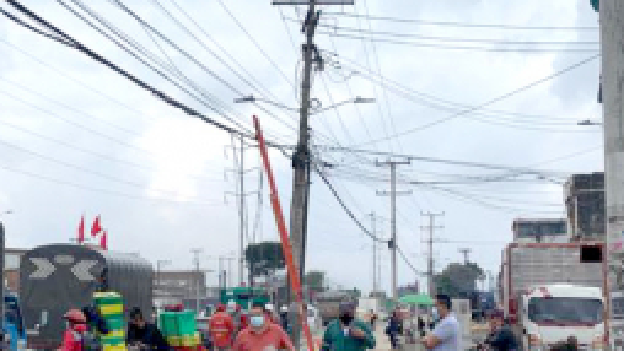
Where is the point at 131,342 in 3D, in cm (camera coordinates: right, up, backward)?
(-310, -287, -1830)

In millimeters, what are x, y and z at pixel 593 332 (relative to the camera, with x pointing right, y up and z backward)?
(6724, -3798, -26438)

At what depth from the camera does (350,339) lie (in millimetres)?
12788

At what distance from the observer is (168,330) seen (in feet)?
78.8

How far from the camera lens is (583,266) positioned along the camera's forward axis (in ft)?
107

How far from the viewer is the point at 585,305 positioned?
89.2 feet

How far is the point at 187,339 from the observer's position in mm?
24744

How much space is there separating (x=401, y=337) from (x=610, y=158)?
40.5 metres

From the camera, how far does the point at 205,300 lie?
247 feet

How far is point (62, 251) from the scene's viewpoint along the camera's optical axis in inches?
975

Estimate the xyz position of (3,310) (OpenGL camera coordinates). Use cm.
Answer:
(-577, -252, -1977)

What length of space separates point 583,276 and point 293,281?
42.4 feet

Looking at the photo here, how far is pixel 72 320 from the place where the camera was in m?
13.8

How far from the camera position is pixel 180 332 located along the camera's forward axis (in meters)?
24.3
